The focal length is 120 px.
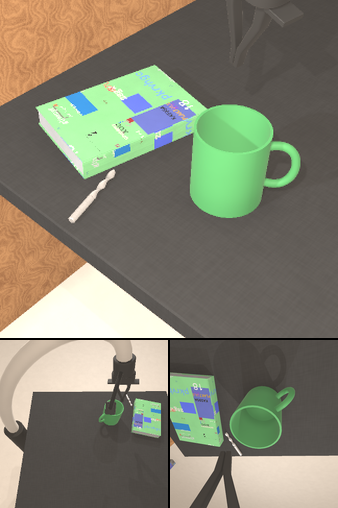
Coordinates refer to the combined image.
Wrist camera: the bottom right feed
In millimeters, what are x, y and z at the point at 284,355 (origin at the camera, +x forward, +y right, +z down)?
(217, 55, -125)

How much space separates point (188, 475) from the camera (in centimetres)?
204.3

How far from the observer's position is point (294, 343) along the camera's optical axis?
0.205 m

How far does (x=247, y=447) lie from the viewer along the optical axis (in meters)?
0.365

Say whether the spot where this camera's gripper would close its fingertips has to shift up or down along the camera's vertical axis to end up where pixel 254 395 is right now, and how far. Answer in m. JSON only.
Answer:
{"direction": "up", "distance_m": 0.085}

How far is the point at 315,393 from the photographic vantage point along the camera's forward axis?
9.55 inches

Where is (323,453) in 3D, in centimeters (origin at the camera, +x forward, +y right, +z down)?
(32.3, 18.9, 7.9)

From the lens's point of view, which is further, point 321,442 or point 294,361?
point 321,442

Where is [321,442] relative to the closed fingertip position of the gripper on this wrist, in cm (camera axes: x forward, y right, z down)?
(16.7, 20.5, 1.3)

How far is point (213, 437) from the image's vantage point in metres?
0.329

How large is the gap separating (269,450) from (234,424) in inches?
6.95

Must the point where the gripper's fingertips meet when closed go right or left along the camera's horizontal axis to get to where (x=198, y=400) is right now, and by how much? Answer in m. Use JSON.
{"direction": "left", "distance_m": 0.095}

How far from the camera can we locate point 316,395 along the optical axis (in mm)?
245

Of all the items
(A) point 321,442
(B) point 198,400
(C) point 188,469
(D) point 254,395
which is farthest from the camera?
(C) point 188,469

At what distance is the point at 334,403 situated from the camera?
0.246 meters

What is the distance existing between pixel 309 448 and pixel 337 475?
55.97 inches

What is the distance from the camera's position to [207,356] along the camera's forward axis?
0.798 feet

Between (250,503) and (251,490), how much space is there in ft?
1.490

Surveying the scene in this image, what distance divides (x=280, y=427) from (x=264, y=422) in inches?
4.21

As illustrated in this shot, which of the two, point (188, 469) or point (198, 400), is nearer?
point (198, 400)

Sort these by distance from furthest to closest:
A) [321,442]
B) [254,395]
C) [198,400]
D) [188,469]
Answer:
[188,469], [321,442], [198,400], [254,395]

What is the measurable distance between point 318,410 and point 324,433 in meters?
0.069

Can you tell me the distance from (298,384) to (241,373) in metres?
0.117

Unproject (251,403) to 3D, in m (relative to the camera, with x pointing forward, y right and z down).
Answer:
(0.181, -0.003, -0.031)

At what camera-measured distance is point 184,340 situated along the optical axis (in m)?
0.235

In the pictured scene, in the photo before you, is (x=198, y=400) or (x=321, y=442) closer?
(x=198, y=400)

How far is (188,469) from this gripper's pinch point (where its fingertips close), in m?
2.188
